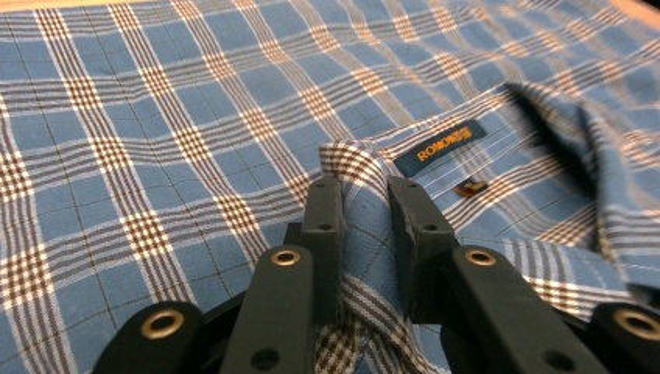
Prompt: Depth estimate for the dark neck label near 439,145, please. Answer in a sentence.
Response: I'd estimate 16.0 centimeters.

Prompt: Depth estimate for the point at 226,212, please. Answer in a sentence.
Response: I'd estimate 13.1 centimeters.

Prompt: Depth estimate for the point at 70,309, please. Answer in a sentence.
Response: I'd estimate 9.5 centimeters.

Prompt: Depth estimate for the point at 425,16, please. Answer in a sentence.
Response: I'd estimate 23.7 centimeters.

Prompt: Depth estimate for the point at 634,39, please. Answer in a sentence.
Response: I'd estimate 24.7 centimeters.

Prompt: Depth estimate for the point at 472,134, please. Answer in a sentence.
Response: I'd estimate 16.6 centimeters.

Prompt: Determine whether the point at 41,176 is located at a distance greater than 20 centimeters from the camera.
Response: no

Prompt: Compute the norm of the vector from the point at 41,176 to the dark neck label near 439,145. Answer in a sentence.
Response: They're about 16.2 centimeters apart.

